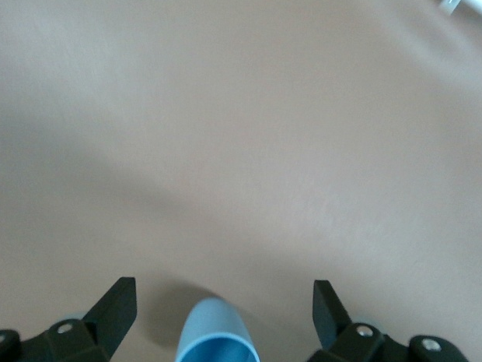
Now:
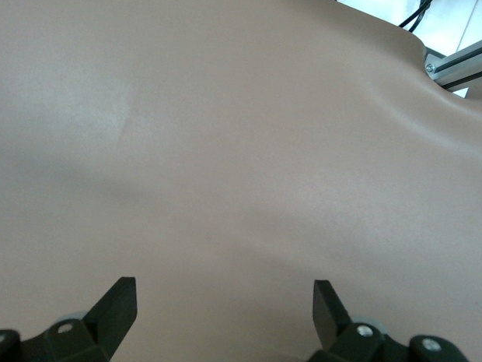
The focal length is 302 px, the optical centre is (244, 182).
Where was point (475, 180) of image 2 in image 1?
[447, 114]
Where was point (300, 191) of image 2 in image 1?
[236, 68]
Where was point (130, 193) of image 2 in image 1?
[11, 5]
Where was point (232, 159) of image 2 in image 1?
[160, 4]
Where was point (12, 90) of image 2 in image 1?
out of view
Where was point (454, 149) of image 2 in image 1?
[431, 70]
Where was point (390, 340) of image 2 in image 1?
on the gripper
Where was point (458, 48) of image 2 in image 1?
out of view
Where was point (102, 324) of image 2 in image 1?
on the gripper
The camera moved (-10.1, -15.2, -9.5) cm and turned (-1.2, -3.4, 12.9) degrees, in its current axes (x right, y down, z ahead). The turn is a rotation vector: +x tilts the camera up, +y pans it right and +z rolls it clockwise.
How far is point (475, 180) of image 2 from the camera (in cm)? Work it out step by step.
In image 1: (447, 114)
Lens distortion: small
With the camera's turn undone = (447, 114) rotated by (1.2, 3.4, -12.9) degrees = (453, 56)
Disparity in y = 56 - 180 = -124 px
Pixels from centre = 56 - 182 = -126 px
Depth = (focal length · move down - pixels from centre · move ahead) / disparity = (302 · (-15.2) - (-126) · (-9.5)) / (-124) = (-4590.4 - 1197) / (-124) = -5787.4 / (-124) = 46.7 cm
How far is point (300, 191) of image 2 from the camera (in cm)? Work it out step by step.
In image 1: (236, 68)
Lens distortion: small
With the camera's turn undone = (236, 68) rotated by (1.2, 3.4, -12.9) degrees = (228, 64)
Disparity in y = 64 - 191 = -127 px
Pixels from centre = 64 - 182 = -118 px
Depth = (focal length · move down - pixels from centre · move ahead) / disparity = (302 · (-15.2) - (-118) · (-9.5)) / (-127) = (-4590.4 - 1121) / (-127) = -5711.4 / (-127) = 45.0 cm
